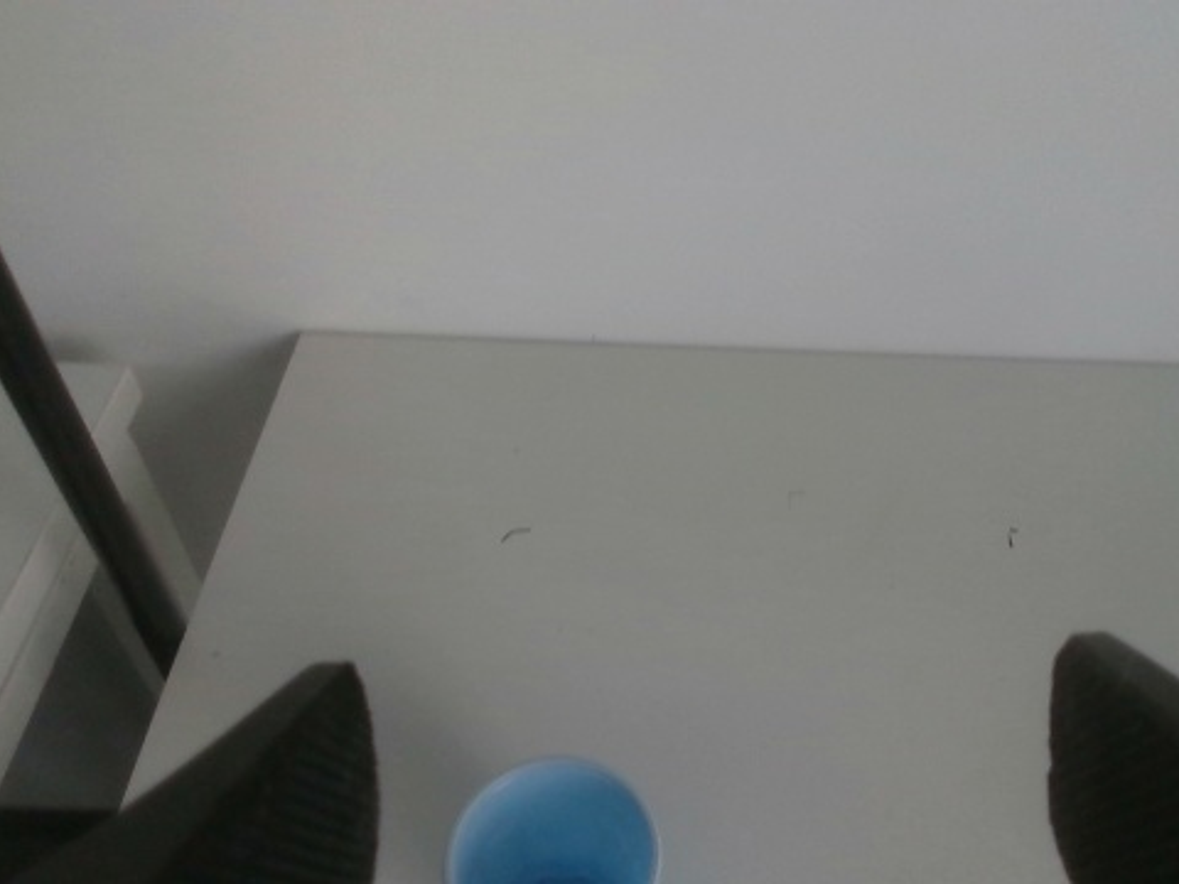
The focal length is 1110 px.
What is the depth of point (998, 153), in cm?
57.4
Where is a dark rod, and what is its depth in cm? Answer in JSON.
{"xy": [38, 391], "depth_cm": 42.2}
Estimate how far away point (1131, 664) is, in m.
0.11
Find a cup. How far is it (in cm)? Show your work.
Location: (551, 831)
Endpoints: (458, 821), (649, 821)
Size in the image = 649 − 458 = 191 px
Actual size ≈ 6.5 cm
Distance from the camera = focal length × actual size / size in the image = 1110 × 6.5 / 191 = 37.8 cm
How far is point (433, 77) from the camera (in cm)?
55.2
